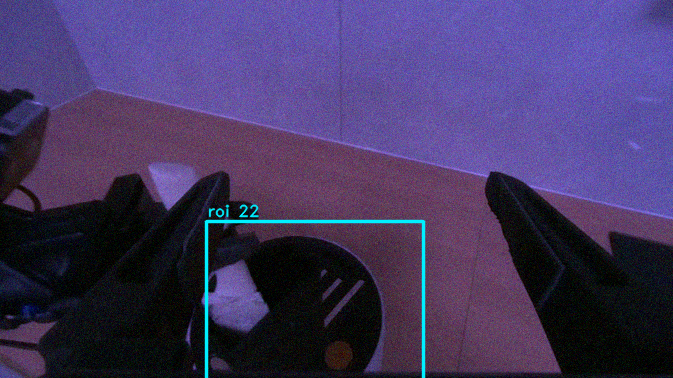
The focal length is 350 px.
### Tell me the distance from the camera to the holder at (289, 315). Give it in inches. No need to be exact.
11

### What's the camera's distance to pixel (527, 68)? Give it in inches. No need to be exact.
21

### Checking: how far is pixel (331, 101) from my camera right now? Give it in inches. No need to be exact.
28

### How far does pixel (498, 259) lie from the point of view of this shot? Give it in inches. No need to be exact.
22

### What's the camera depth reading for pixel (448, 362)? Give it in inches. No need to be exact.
17

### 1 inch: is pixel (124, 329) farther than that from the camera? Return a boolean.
True

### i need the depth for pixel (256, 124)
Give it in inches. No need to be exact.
33

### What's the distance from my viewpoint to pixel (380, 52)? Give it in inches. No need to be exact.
24

